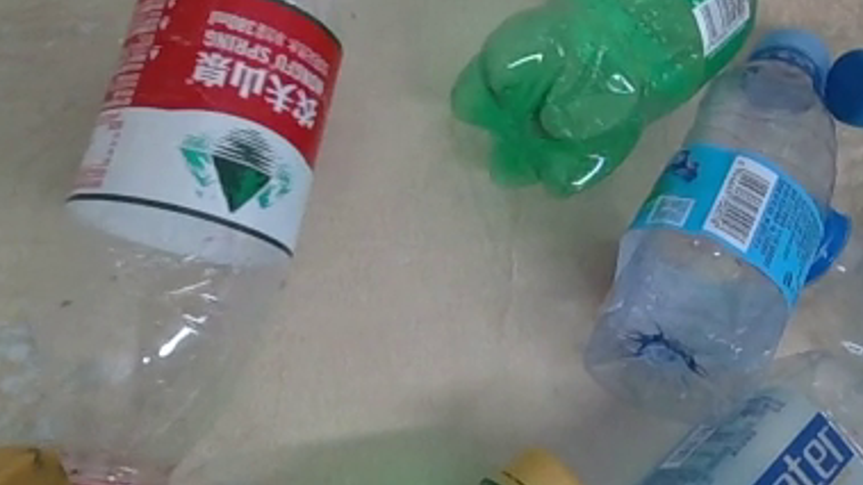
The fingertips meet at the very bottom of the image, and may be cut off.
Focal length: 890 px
Input: sideways move needed to align with the green bottle at (568, 83)? (Unit: metres)
Output: 0.020 meters to the right
Input: sideways move needed to align with the red label at (210, 44)? (Unit: metres)
Output: 0.077 meters to the left
Input: So how far away from us is the red label at (210, 44) in this picture? (Unit: metres)
Output: 0.233 meters
Input: If the gripper moves 0.1 meters in the direction it points, is it still short of the green bottle at (568, 83), or not? True or false?
Output: true
